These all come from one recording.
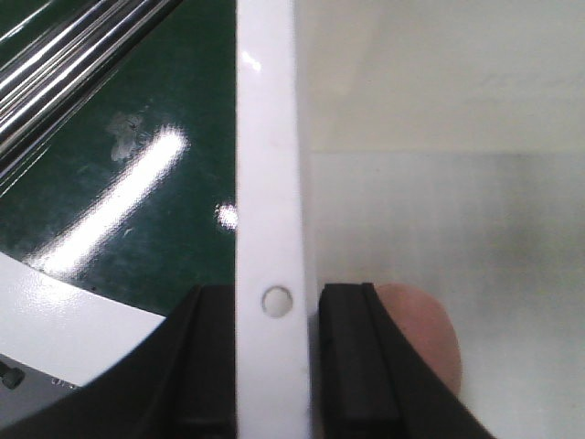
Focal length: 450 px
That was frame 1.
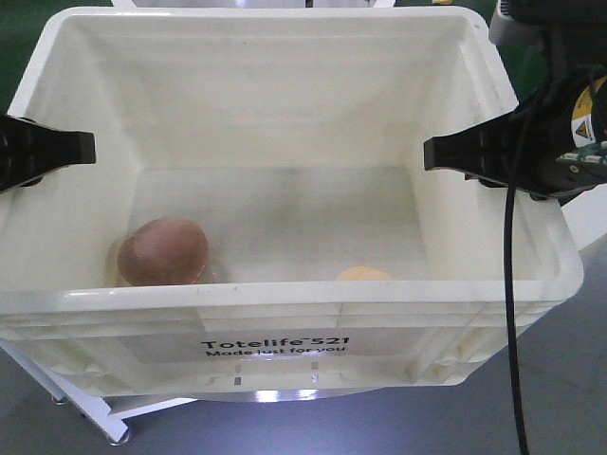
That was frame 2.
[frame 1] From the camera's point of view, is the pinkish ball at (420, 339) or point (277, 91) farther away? the pinkish ball at (420, 339)
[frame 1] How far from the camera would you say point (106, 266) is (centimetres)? 38.5 cm
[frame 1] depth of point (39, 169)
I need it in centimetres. 43.2 cm
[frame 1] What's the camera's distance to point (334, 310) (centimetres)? 9.3 cm
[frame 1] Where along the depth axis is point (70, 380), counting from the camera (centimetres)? 31.6 cm
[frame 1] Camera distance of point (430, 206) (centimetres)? 34.3 cm
